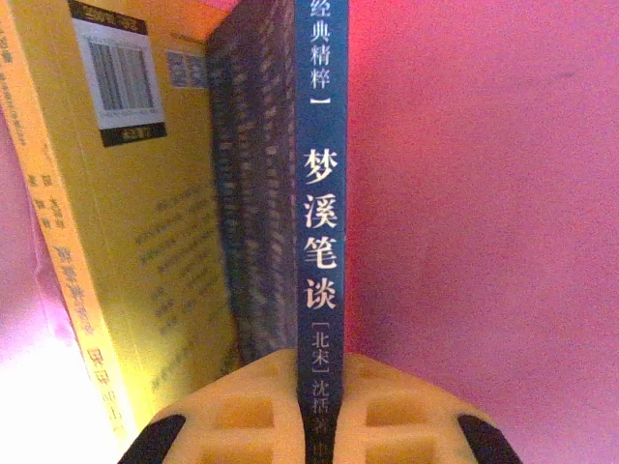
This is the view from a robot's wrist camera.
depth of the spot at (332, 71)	0.06 m
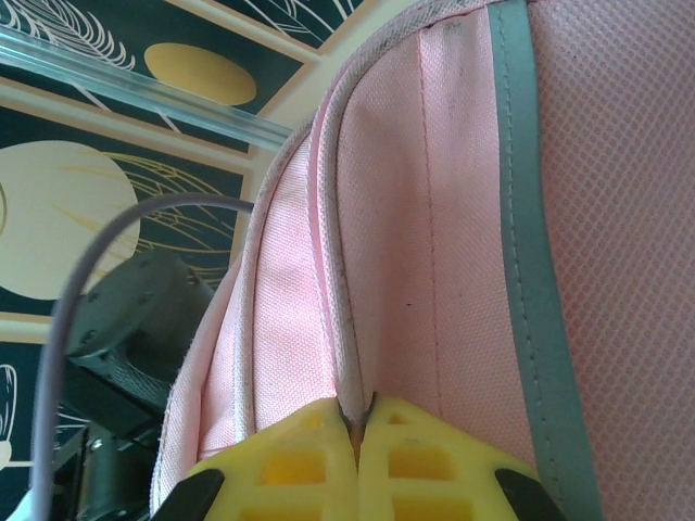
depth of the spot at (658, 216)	0.09 m
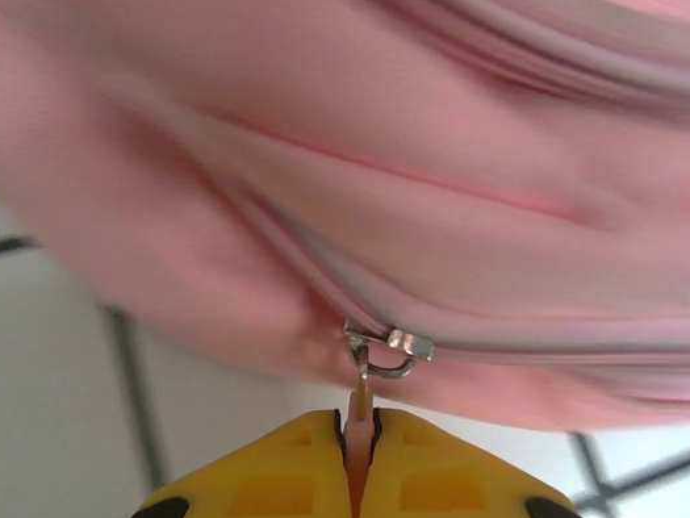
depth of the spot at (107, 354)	0.12 m
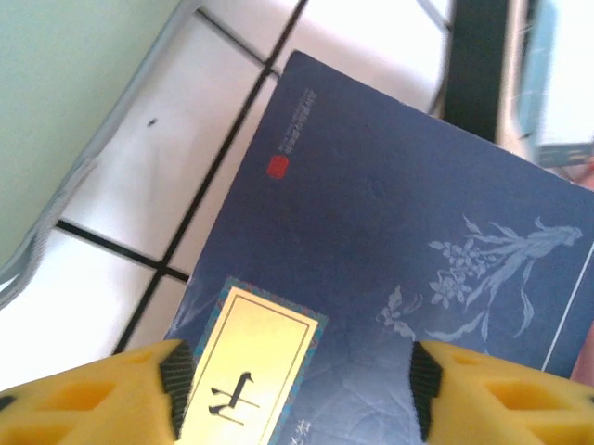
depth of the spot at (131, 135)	0.14 m
